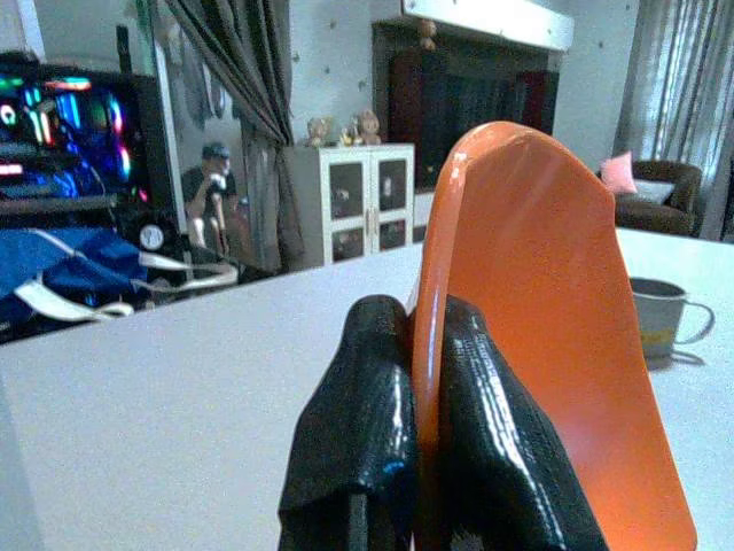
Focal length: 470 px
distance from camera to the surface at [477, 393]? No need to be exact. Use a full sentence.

The depth at the surface at [477, 393] is 0.06m.

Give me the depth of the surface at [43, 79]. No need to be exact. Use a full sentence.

The surface at [43, 79] appears at a camera distance of 0.96m.

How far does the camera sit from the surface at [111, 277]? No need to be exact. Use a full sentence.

Seen from the camera, the surface at [111, 277] lies at a depth of 0.78m.

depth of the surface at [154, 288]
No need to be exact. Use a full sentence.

The surface at [154, 288] has a depth from the camera of 0.81m.

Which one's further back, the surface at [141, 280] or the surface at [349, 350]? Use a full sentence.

Comparing the surface at [141, 280] with the surface at [349, 350], the object at greater depth is the surface at [141, 280].

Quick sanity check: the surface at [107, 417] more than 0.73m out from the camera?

no

